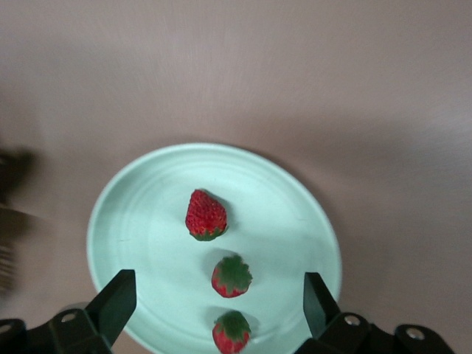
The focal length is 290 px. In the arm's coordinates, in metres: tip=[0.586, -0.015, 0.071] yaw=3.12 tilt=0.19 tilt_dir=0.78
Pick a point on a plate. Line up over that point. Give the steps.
Plate: at (141, 222)
Going straight down, the gripper lands at: (237, 235)
Error right in the picture ~ -0.083 m
Error up in the picture ~ 0.009 m
Picture right, in the arm's axes = (cos(yaw), sin(yaw)) = (cos(3.12), sin(3.12)) = (-1.000, 0.022)
Picture up, in the arm's axes = (-sin(yaw), cos(yaw)) = (-0.022, -1.000)
Move = error right * picture right + error up * picture up = -0.083 * (-1.000, 0.022) + 0.009 * (-0.022, -1.000) = (0.083, -0.011) m
New position = tip + move = (0.586, -0.015) + (0.083, -0.011) = (0.669, -0.026) m
Distance to move = sqrt(0.083**2 + (-0.011)**2) = 0.084 m
Lined up to begin with (within 0.02 m)? 0.084 >= 0.02, so no
